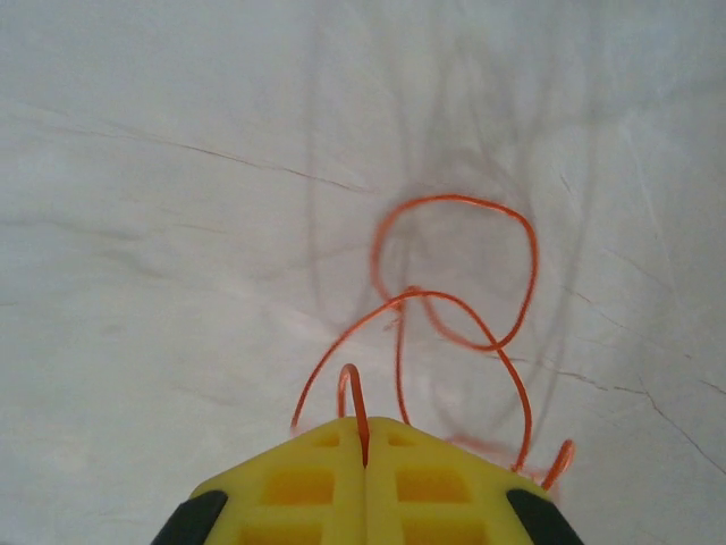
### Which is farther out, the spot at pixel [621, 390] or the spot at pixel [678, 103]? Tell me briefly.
the spot at pixel [621, 390]

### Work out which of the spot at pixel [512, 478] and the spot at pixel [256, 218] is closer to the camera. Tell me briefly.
Pretty sure it's the spot at pixel [512, 478].

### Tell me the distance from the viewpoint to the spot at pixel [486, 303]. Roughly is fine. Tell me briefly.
I'd estimate 15 centimetres.

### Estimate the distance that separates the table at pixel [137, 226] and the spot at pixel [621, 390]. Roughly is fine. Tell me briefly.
Around 19 centimetres, point to point.

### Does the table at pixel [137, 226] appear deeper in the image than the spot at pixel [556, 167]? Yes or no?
yes

